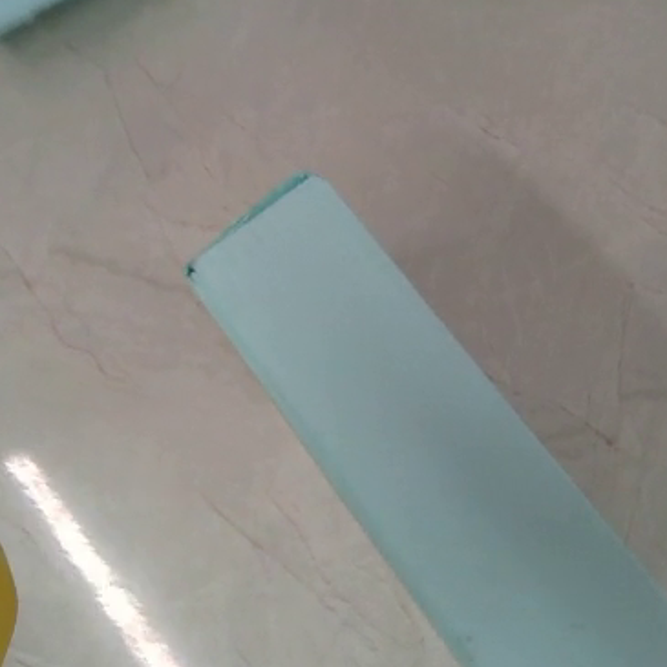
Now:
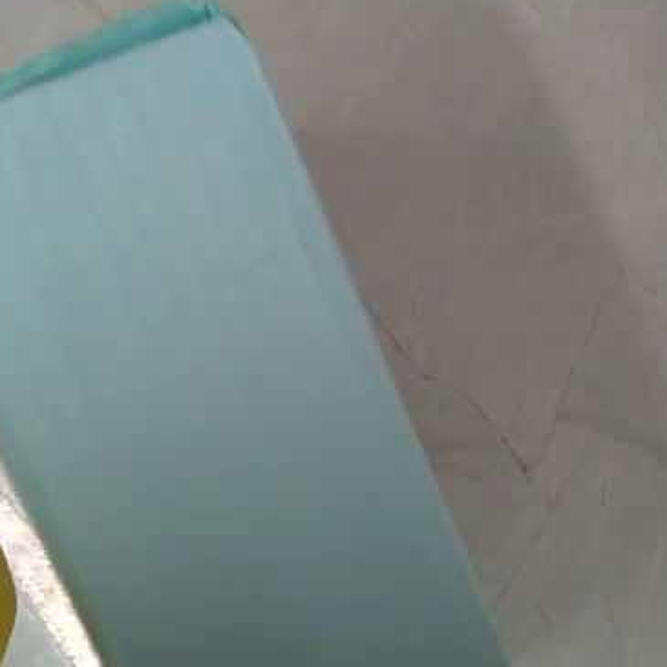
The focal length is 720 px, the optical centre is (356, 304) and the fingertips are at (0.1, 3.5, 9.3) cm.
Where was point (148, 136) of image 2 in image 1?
[294, 231]
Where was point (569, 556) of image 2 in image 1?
out of view
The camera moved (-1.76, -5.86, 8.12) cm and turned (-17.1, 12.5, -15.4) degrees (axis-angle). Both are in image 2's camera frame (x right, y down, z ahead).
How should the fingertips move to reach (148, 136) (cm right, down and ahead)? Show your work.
In image 1: (294, 231)
Lens distortion: small
Without the rotation = (294, 231) rotated by (17.1, -12.5, 15.4) degrees = (175, -46)
Parallax in y = -46 − 136 = -182 px
Pixels from centre = -46 − 304 = -350 px
Depth = (focal length × move down − pixels from centre × move ahead) / parallax = (720 × (-5.86) − (-350) × 8.12) / (-182) = (-4219.2 − (-2842)) / (-182) = -1377.2 / (-182) = 7.6 cm
Right of the camera = (x − centre x) × depth / focal length = (148 − 356) × 7.6 / 720 = -2.2 cm
Down from the camera = (y − centre y) × depth / focal length = (136 − 304) × 7.6 / 720 = -1.8 cm
Offset = (right, down, depth) − fingertips = (-2.2, -1.8, 7.6) − (0.1, 3.5, 9.3) = (-2.3, -5.3, -1.7) cm
Would closing now pinch that exact spot? no
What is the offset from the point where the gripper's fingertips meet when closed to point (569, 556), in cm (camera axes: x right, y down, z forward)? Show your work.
In image 1: out of view, so can't triangulate
Depth ≈ 19.2 cm
Right of the camera = (x − centre x) × depth / focal length = (569 − 356) × 19.2 / 720 = 5.7 cm
Down from the camera = (y − centre y) × depth / focal length = (556 − 304) × 19.2 / 720 = 6.7 cm
Offset = (right, down, depth) − fingertips = (5.7, 6.7, 19.2) − (0.1, 3.5, 9.3) = (5.6, 3.2, 9.9) cm
Would closing now pinch that exact spot? no
